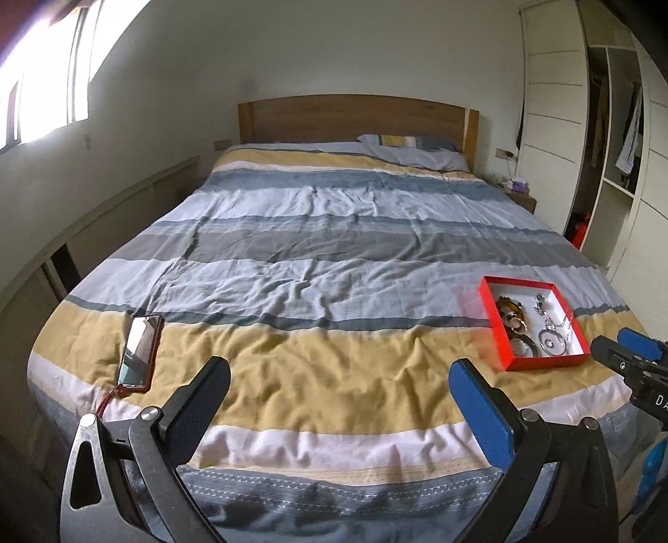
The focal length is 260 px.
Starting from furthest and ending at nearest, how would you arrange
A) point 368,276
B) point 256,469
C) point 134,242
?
point 134,242 > point 368,276 > point 256,469

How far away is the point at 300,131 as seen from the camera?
1644 millimetres

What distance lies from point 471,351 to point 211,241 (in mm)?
656

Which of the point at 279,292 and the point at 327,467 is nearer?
the point at 327,467

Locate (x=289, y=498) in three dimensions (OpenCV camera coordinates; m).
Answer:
(-0.050, 0.212, 0.187)

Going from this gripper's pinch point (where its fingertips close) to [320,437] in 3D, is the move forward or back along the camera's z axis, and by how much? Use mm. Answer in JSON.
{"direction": "forward", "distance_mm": 127}

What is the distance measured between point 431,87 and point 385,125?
51.1 centimetres

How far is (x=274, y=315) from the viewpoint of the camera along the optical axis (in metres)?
0.42

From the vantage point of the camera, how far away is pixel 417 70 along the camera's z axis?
1.35 meters

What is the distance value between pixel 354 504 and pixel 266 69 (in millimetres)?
2246

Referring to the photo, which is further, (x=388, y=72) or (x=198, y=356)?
(x=388, y=72)

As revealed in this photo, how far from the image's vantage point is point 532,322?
0.40m

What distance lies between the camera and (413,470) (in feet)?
0.72

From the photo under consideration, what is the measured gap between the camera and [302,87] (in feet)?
4.82

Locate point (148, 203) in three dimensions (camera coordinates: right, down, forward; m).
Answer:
(-1.261, -0.539, 1.292)

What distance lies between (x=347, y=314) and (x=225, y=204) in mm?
720

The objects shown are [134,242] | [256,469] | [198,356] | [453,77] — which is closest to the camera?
[256,469]

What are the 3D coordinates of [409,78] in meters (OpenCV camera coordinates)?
(0.513, -1.524, 1.394)

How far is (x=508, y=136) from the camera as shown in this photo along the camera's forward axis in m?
1.56

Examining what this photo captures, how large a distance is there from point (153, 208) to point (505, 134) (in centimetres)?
276.7

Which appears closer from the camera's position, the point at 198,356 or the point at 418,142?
the point at 198,356

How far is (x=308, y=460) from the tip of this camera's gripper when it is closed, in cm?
19.2

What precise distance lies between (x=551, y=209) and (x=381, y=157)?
51.90 inches

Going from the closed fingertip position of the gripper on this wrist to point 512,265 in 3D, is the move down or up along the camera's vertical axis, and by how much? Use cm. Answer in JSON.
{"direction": "up", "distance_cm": 8.5}

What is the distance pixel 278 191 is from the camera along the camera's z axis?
3.211 ft

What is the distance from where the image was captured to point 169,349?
35.2 cm

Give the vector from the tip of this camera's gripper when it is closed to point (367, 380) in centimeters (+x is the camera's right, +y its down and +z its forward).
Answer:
(3.6, 8.9, 18.6)
